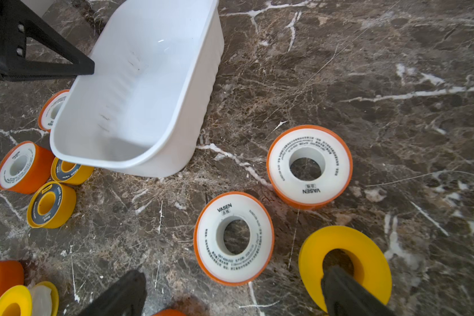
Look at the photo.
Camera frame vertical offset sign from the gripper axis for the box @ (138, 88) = up
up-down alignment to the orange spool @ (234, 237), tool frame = down: 5.3 cm
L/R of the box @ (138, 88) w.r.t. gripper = left
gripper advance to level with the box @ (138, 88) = 24.7 cm
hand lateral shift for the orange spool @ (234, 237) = left: 0.1 cm
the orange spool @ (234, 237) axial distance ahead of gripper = 7.8 cm
